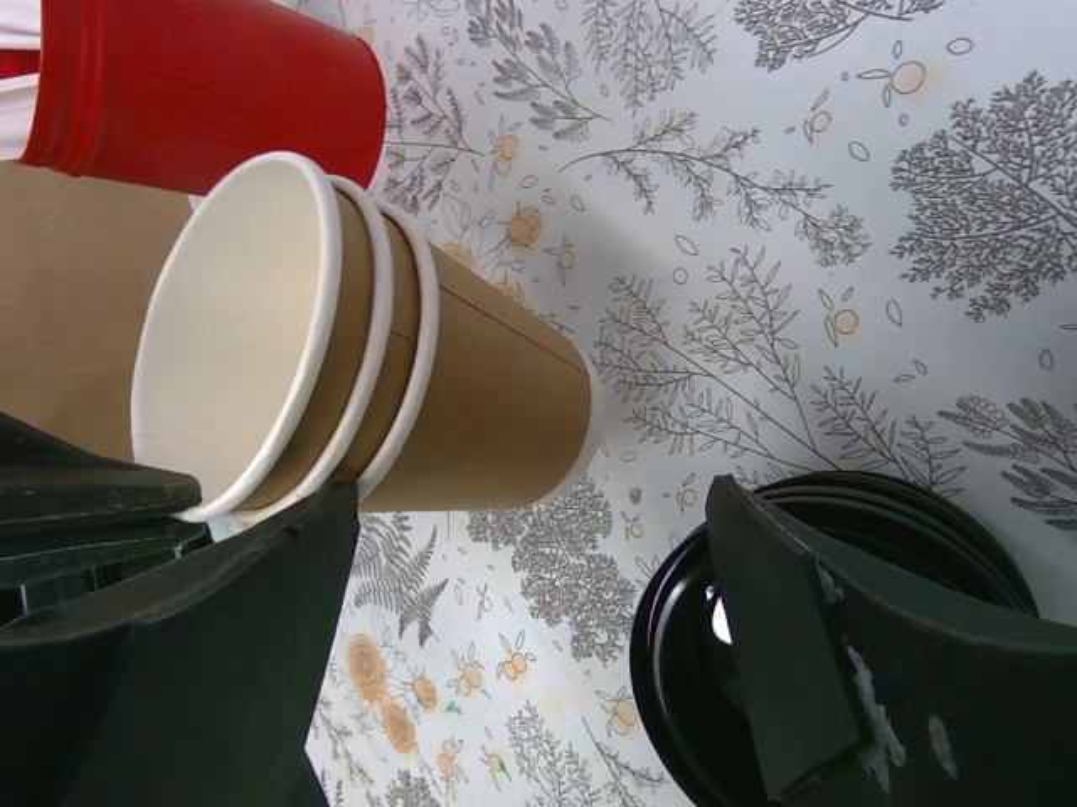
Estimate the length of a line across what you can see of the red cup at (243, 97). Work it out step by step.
Actual size ≈ 15.6 cm
Edge pixels: (37, 97), (384, 97)
Size in pixels = 384 - 37 = 347 px
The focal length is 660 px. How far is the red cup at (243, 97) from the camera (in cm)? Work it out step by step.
Distance = focal length × actual size / size in pixels = 660 × 15.6 / 347 = 29.7 cm
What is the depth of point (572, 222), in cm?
27.7
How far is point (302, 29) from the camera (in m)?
0.328
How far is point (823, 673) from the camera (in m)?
0.091
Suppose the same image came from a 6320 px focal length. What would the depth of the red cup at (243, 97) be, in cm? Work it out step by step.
Distance = focal length × actual size / size in pixels = 6320 × 15.6 / 347 = 284.1 cm
